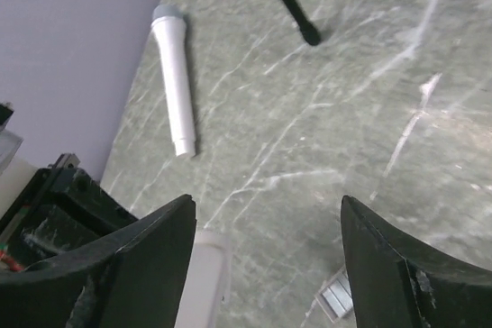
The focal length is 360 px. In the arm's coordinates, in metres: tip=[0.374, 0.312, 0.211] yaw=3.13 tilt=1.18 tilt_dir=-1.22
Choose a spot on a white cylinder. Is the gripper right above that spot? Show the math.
White cylinder: pixel (168, 27)
Going straight down, the gripper lands at: (428, 213)
Error right in the picture ≈ -0.331 m
Error up in the picture ≈ 0.271 m
Picture right, in the arm's axes = (cos(yaw), sin(yaw)) = (cos(3.13), sin(3.13)) = (-1.000, 0.012)
Picture up, in the arm's axes = (-sin(yaw), cos(yaw)) = (-0.012, -1.000)
Move = error right · picture right + error up · picture up = -0.331 · (-1.000, 0.012) + 0.271 · (-0.012, -1.000) = (0.328, -0.275) m
New position = tip + move = (0.374, 0.312) + (0.328, -0.275) = (0.702, 0.037) m
Distance to move = √(0.328² + (-0.275)²) = 0.428 m
Lined up (within 0.02 m)? 0.428 ≥ 0.02, so no
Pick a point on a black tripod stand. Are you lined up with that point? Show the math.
Black tripod stand: pixel (312, 36)
Going straight down, the gripper lands at: (428, 213)
Error right in the picture ≈ -0.098 m
Error up in the picture ≈ 0.184 m
Picture right, in the arm's axes = (cos(yaw), sin(yaw)) = (cos(3.13), sin(3.13)) = (-1.000, 0.012)
Picture up, in the arm's axes = (-sin(yaw), cos(yaw)) = (-0.012, -1.000)
Move = error right · picture right + error up · picture up = -0.098 · (-1.000, 0.012) + 0.184 · (-0.012, -1.000) = (0.096, -0.185) m
New position = tip + move = (0.374, 0.312) + (0.096, -0.185) = (0.470, 0.127) m
Distance to move = √(0.096² + (-0.185)²) = 0.208 m
Lined up (within 0.02 m)? 0.208 ≥ 0.02, so no
